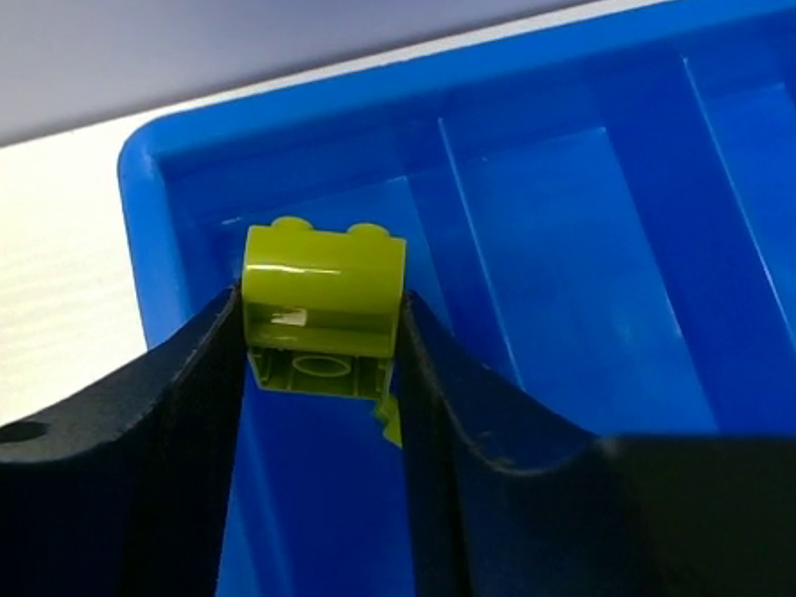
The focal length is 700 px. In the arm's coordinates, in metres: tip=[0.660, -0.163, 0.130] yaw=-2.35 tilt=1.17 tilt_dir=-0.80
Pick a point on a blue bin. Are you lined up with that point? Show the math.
Blue bin: pixel (657, 205)
Where the gripper would land if lowered vertically: (320, 301)
Offset right in the image ~ 0.123 m
Offset up in the image ~ 0.053 m
Image right, in the arm's axes = (cos(yaw), sin(yaw)) = (cos(-2.35), sin(-2.35)) = (-0.703, -0.711)
Image up, in the arm's axes = (-sin(yaw), cos(yaw)) = (0.711, -0.703)
Move = offset right * image right + offset up * image up = 0.123 * (-0.703, -0.711) + 0.053 * (0.711, -0.703) = (-0.049, -0.125) m
New position = tip + move = (0.660, -0.163) + (-0.049, -0.125) = (0.611, -0.288) m
Length of the move = sqrt((-0.049)**2 + (-0.125)**2) = 0.134 m
Lined up (within 0.02 m)? 0.134 >= 0.02, so no
